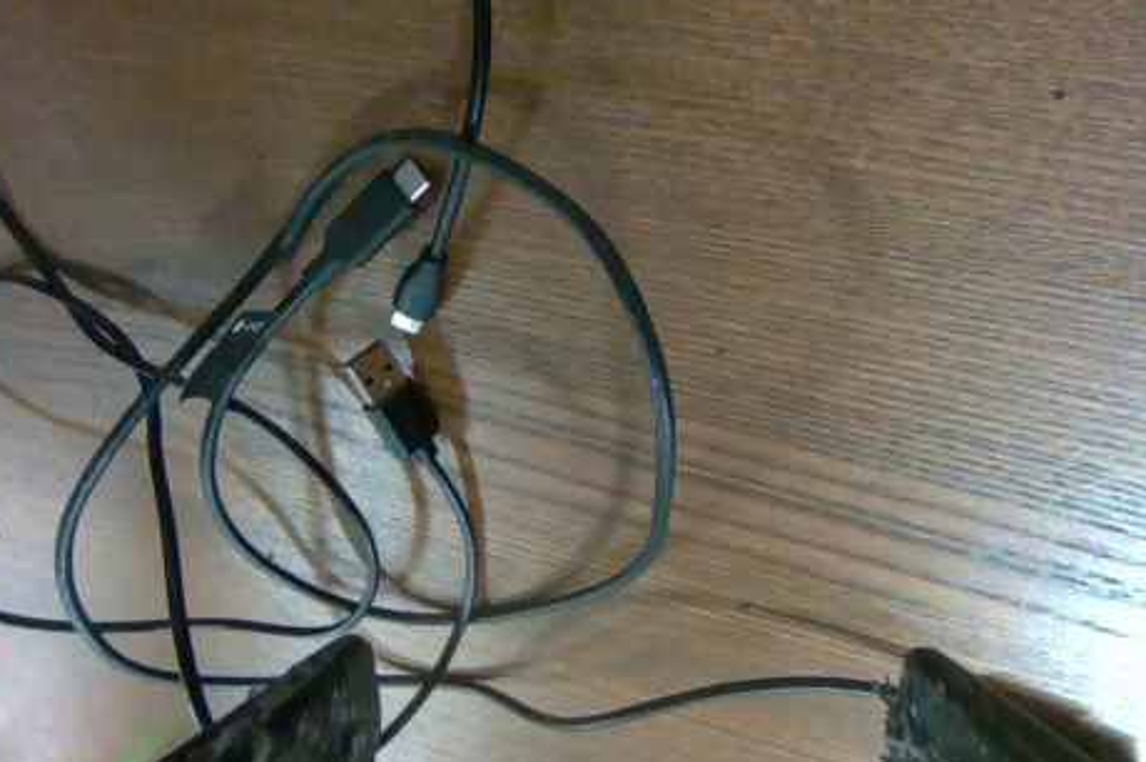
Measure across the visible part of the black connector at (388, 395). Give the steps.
Real size ~ 3.3 cm
Endpoints: (361, 354), (429, 455)
Size in pixels = sqrt((429 - 361)**2 + (455 - 354)**2) = 122 px
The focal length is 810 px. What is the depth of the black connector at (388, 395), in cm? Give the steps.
Depth = focal length * real size / size in pixels = 810 * 3.3 / 122 = 21.9 cm
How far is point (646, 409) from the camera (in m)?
0.201
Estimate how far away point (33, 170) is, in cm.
22.8
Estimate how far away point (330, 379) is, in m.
0.229
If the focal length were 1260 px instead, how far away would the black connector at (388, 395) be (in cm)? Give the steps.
Depth = focal length * real size / size in pixels = 1260 * 3.3 / 122 = 34.1 cm
